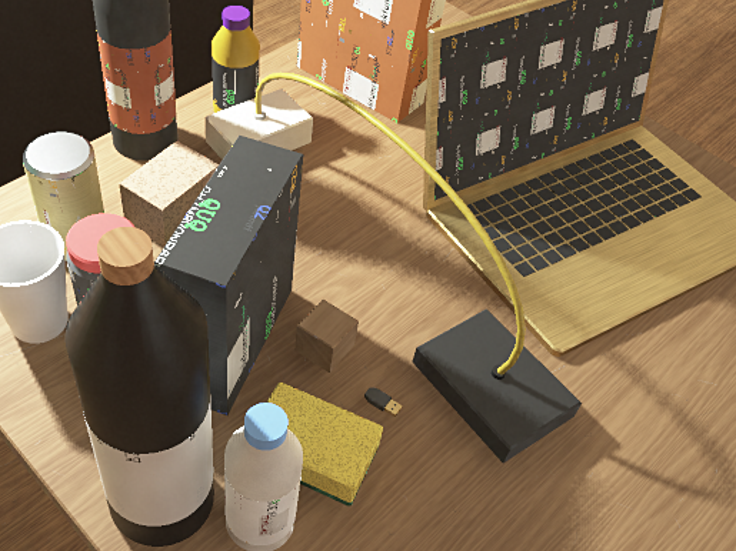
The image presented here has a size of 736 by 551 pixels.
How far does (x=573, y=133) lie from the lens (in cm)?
100.3

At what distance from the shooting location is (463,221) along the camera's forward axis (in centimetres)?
92.3

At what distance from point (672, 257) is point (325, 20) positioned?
1.578ft

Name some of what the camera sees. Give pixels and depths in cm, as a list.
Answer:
- bottle (145, 391): 48.5 cm
- cup (25, 261): 76.0 cm
- laptop (573, 160): 101.2 cm

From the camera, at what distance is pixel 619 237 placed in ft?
3.071

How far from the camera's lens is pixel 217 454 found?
0.716 meters

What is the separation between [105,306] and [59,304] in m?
0.309

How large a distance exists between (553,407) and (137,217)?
0.452m

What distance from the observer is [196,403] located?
53.3cm

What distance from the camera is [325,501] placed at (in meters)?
0.702

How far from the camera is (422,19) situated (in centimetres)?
93.9

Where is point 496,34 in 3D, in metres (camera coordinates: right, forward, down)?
(0.127, 0.855, -0.240)

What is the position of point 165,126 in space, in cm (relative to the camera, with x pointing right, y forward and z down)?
(-22.7, 92.3, -16.7)

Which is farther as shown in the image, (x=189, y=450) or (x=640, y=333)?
(x=640, y=333)

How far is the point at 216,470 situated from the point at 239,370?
88mm

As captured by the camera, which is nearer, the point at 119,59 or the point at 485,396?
the point at 485,396

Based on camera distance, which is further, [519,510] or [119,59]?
[119,59]

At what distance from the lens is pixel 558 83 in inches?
37.16
